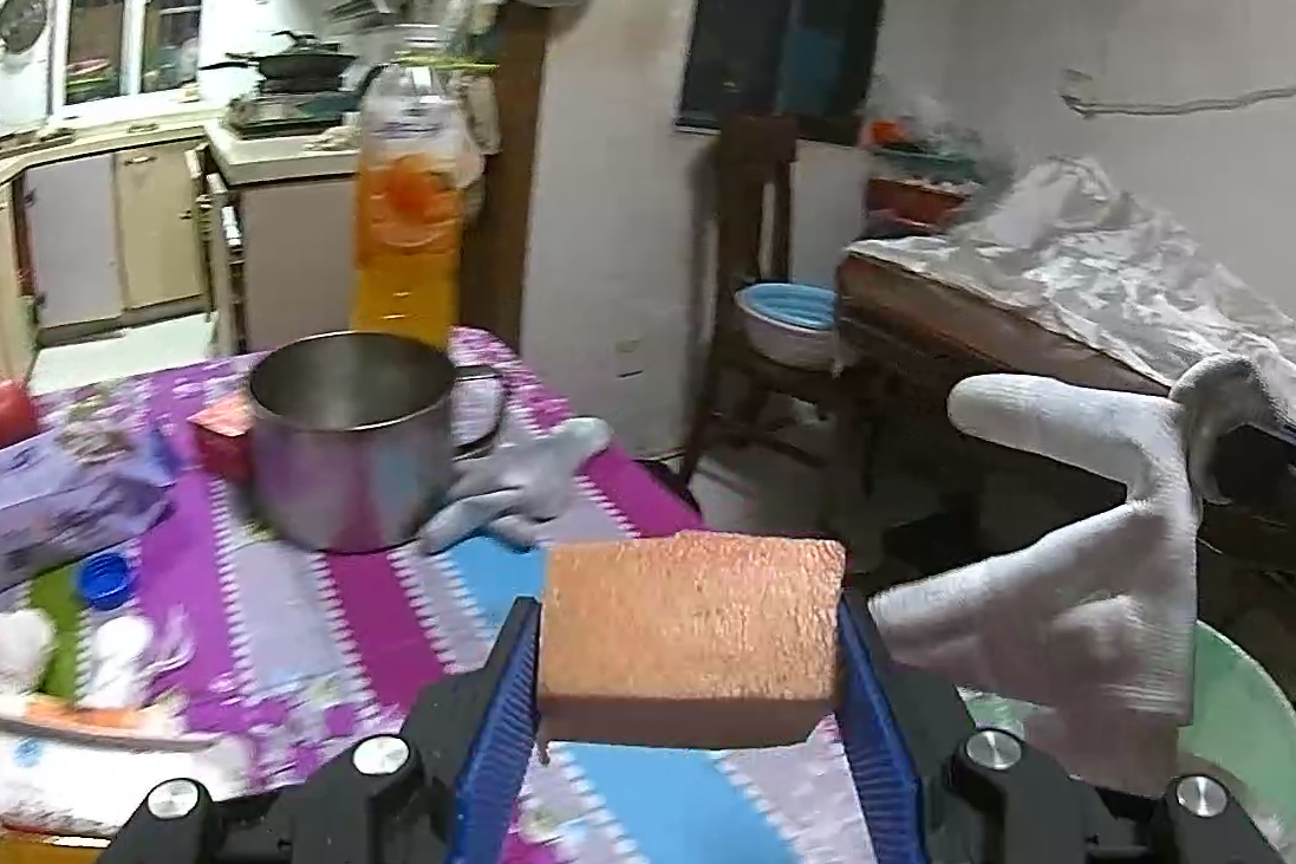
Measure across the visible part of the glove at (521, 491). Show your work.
Actual size ≈ 6.3 cm
Edge pixels: (473, 459), (557, 515)
Size in pixels = √((557 - 473)² + (515 - 459)²) = 101 px
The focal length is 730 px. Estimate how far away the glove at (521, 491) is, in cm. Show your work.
Distance from the camera = focal length · actual size / size in pixels = 730 · 6.3 / 101 = 45.5 cm
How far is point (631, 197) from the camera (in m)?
1.56
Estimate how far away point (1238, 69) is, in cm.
126.2
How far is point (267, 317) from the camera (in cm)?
138.3
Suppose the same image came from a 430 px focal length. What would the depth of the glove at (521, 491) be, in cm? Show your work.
Distance from the camera = focal length · actual size / size in pixels = 430 · 6.3 / 101 = 26.8 cm
